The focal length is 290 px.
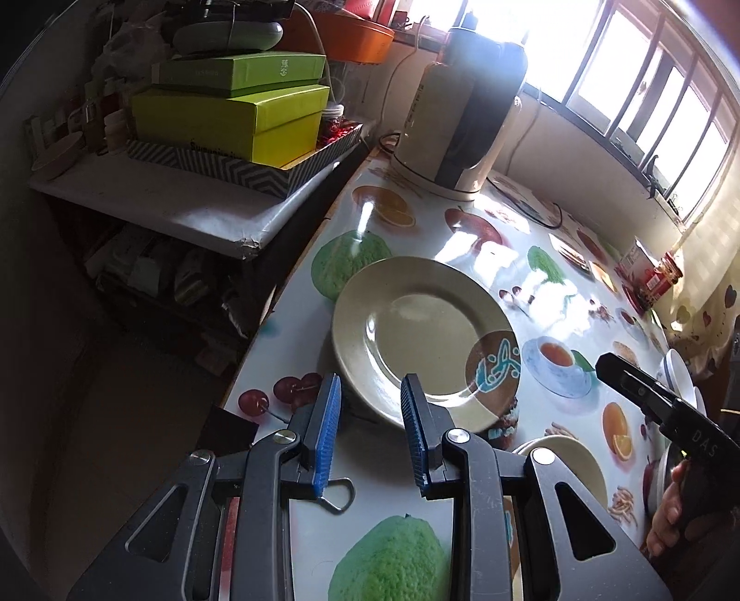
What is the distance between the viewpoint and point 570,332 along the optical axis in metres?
0.267

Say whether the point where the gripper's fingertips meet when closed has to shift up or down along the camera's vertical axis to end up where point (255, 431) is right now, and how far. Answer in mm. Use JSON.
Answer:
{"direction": "down", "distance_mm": 36}

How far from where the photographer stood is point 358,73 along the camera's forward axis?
42.1 centimetres

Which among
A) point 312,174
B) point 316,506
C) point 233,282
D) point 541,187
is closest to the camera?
point 316,506

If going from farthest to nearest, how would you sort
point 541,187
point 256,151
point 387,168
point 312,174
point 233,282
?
1. point 541,187
2. point 233,282
3. point 387,168
4. point 312,174
5. point 256,151

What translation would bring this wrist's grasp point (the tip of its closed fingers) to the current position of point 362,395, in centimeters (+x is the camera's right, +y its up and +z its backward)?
(-0.3, -1.4, -2.6)

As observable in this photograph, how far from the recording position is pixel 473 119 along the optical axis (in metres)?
0.222

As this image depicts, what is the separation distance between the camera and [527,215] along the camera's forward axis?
1.372 feet

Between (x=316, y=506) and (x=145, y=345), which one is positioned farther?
(x=145, y=345)

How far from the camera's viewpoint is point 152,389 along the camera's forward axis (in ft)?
2.086

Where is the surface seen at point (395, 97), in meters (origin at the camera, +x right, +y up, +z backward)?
(0.057, 0.446, -0.471)

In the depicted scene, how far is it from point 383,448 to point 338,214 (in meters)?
0.216

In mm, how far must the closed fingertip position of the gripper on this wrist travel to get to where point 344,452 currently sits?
56

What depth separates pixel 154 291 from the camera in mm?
427

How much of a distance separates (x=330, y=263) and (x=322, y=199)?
147 millimetres

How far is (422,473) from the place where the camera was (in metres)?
0.066

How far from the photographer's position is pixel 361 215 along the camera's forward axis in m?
0.280

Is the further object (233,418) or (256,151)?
(256,151)

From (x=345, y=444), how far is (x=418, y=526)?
0.071m

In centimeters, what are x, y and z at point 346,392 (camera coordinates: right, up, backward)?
(-1.4, -5.2, -17.6)

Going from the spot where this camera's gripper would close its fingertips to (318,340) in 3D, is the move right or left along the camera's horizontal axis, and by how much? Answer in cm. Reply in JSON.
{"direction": "left", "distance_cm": 3.4}

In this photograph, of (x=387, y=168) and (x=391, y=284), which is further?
(x=387, y=168)

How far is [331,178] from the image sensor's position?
0.364 meters

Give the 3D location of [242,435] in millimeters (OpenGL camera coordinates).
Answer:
(-73, -73, -142)

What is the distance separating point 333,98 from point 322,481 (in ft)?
1.606

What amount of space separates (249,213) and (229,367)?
585 millimetres
